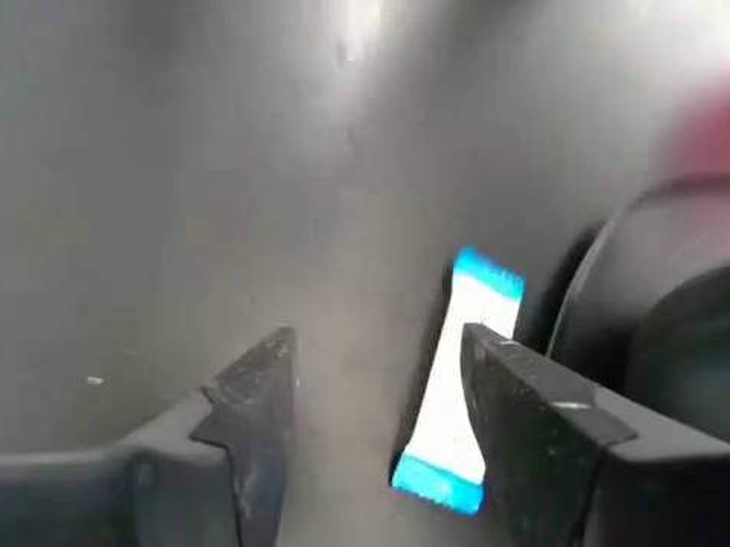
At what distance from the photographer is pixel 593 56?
29.3 centimetres

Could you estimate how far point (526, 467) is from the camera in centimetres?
8.0

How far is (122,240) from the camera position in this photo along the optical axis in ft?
0.548

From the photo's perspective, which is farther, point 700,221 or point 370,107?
point 700,221

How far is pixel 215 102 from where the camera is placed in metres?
0.197

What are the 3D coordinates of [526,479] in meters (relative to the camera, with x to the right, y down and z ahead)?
(0.025, 0.033, 0.080)

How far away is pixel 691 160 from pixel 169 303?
0.292m

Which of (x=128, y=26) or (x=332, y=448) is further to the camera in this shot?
(x=128, y=26)

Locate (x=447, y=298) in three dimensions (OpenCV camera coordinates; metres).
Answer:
(0.033, 0.010, 0.205)

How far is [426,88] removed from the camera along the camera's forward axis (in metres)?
0.239

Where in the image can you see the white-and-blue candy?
(457,380)

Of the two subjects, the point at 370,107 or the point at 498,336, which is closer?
the point at 498,336

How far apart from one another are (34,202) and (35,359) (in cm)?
5.4

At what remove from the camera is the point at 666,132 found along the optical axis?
0.293 metres

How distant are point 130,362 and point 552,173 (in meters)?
0.208

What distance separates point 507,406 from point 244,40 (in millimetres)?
193

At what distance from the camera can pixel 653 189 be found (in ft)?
0.896

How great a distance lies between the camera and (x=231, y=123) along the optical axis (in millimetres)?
196
